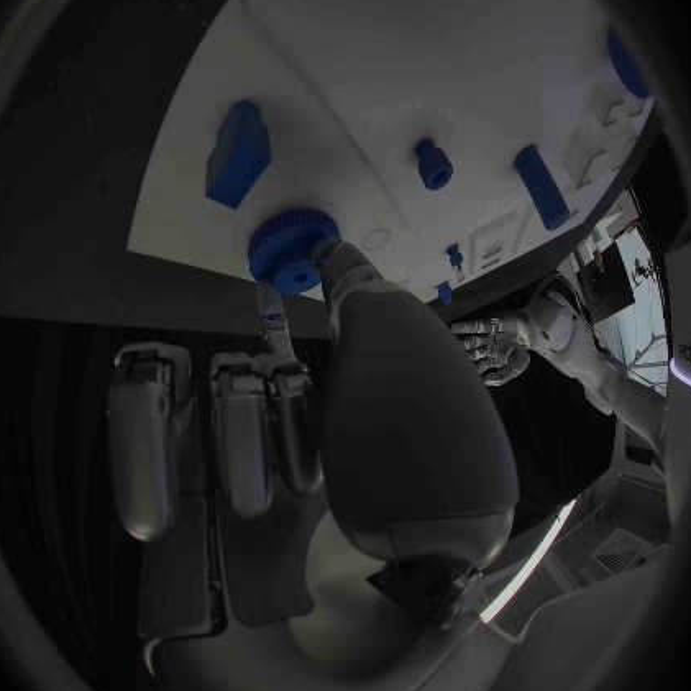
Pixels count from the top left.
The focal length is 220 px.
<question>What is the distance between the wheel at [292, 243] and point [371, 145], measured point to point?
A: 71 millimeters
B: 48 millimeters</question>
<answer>A</answer>
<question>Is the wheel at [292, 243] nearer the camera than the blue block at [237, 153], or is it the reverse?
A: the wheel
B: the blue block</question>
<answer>B</answer>
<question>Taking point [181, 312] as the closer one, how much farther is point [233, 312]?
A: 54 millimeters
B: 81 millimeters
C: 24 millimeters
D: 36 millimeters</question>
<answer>D</answer>
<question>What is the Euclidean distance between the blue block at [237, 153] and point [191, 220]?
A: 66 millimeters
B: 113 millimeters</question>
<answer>A</answer>
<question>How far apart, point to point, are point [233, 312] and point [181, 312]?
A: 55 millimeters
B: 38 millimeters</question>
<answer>A</answer>
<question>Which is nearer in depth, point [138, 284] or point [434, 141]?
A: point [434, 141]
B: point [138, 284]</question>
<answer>A</answer>
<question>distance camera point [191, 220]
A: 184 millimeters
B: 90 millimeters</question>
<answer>B</answer>
